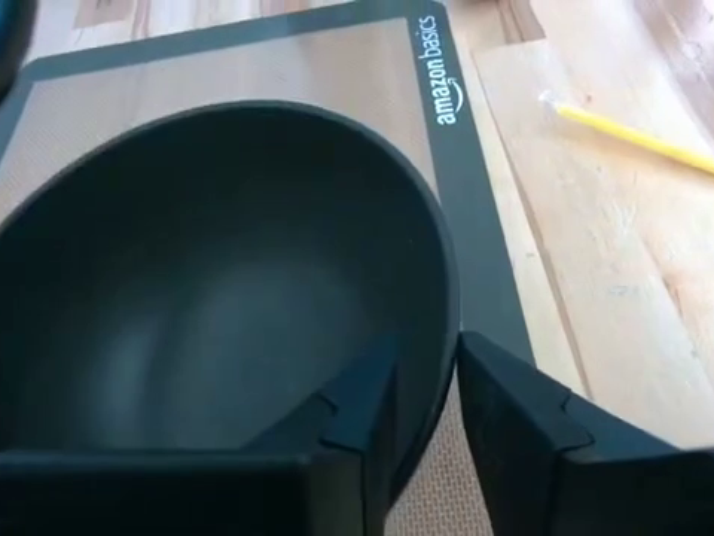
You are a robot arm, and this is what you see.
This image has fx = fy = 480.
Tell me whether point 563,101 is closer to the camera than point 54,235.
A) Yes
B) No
B) No
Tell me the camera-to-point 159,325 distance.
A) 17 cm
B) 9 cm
A) 17 cm
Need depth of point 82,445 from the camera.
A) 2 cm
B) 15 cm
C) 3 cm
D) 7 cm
B) 15 cm
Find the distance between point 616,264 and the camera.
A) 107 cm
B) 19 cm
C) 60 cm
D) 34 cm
B) 19 cm
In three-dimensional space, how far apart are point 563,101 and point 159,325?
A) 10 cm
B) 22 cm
B) 22 cm
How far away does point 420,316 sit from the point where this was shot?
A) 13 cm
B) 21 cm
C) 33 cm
A) 13 cm
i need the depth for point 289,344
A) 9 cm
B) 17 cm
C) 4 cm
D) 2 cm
B) 17 cm
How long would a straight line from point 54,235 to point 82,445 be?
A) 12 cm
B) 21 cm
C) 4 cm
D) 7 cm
D) 7 cm
